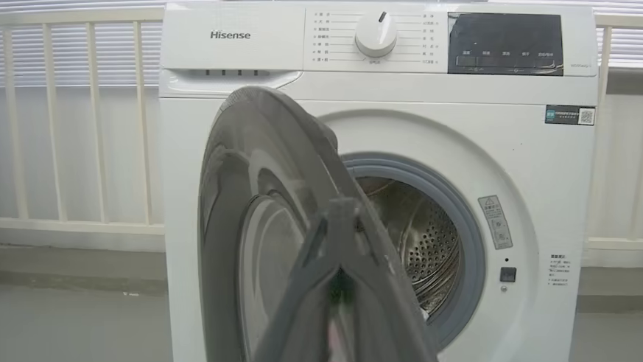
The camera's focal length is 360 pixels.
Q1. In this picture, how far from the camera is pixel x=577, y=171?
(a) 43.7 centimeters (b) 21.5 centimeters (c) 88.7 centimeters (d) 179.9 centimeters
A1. a

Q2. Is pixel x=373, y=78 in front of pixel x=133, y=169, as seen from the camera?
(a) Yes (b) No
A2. a

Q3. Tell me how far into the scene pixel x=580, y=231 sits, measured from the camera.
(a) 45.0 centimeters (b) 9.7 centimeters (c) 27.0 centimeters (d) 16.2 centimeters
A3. a

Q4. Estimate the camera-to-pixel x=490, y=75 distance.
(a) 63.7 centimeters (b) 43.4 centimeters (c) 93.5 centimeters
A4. b

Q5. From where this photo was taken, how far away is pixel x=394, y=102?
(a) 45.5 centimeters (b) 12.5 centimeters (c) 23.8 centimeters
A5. a

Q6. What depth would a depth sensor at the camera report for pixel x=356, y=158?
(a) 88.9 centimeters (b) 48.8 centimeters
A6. b

